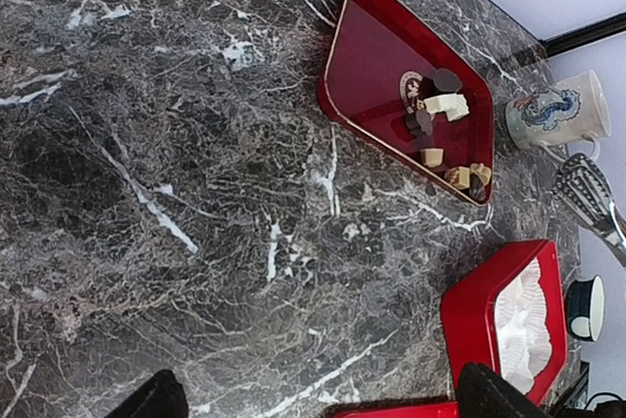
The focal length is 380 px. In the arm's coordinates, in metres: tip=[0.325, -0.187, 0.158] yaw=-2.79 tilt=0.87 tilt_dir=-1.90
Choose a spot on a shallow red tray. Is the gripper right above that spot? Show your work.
Shallow red tray: pixel (382, 41)
Going straight down, the gripper lands at: (175, 322)
Gap right in the picture ≈ 0.179 m
Gap up in the picture ≈ 0.246 m
Picture right, in the arm's axes = (cos(yaw), sin(yaw)) = (cos(-2.79), sin(-2.79)) = (-0.939, -0.344)
Picture up, in the arm's axes = (-sin(yaw), cos(yaw)) = (0.344, -0.939)
Move = gap right · picture right + gap up · picture up = 0.179 · (-0.939, -0.344) + 0.246 · (0.344, -0.939) = (-0.083, -0.293) m
Target = tip + move = (0.325, -0.187) + (-0.083, -0.293) = (0.242, -0.480) m
Distance to move = √((-0.083)² + (-0.293)²) = 0.305 m
Lined up (within 0.02 m)? 0.305 ≥ 0.02, so no
